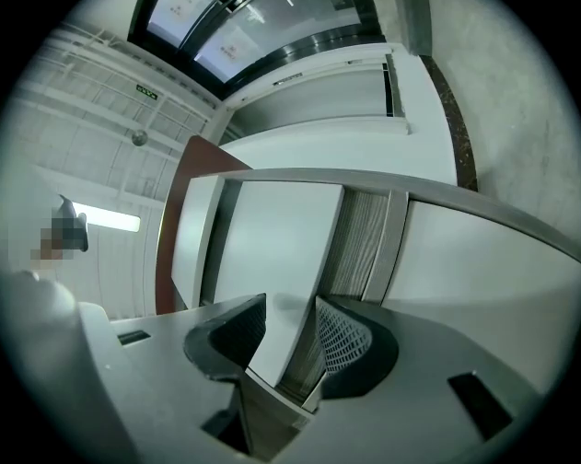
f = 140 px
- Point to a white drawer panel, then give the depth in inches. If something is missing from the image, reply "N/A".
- (273, 264), 5.0 in
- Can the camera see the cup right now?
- No
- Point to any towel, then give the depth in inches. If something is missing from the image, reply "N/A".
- N/A
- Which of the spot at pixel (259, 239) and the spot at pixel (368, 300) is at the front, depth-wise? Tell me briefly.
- the spot at pixel (368, 300)
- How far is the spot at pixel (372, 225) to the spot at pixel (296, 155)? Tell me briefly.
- Somewhere around 26.8 in.
